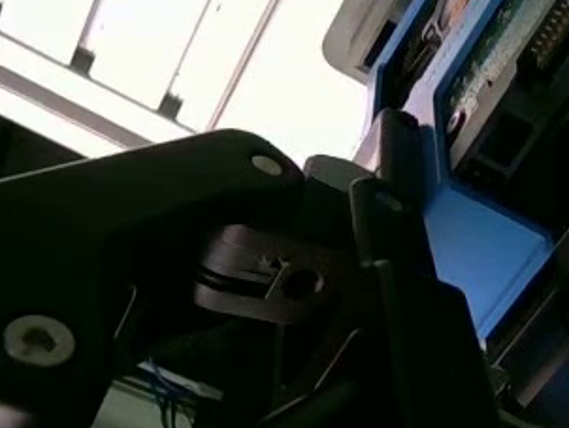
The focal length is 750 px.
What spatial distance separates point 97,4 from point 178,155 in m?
0.232

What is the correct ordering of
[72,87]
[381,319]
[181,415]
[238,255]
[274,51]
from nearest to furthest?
1. [381,319]
2. [238,255]
3. [274,51]
4. [72,87]
5. [181,415]

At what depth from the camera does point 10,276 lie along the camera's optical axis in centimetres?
8.2

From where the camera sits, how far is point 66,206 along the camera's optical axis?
94mm

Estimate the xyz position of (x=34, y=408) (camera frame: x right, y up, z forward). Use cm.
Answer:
(-2.2, -1.7, 7.0)

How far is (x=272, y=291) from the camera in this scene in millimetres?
111

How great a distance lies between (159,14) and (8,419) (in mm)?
270

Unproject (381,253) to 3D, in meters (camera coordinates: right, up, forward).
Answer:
(0.013, -0.005, 0.102)

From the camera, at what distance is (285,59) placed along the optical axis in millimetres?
320

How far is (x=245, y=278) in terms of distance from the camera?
11.0 centimetres

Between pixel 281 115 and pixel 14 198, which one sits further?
pixel 281 115

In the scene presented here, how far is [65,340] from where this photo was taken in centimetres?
7.6

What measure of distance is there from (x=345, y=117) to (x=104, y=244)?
247 millimetres

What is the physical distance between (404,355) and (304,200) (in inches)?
1.61

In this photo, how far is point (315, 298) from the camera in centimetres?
11.2

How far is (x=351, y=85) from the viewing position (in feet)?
1.054

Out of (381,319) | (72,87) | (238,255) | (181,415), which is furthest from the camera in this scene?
(181,415)

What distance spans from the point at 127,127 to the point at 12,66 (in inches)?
2.04

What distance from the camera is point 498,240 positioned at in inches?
4.89

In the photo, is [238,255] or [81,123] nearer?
[238,255]

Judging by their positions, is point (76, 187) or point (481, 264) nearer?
point (76, 187)

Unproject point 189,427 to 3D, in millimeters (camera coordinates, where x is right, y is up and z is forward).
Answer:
(-165, -378, 1349)
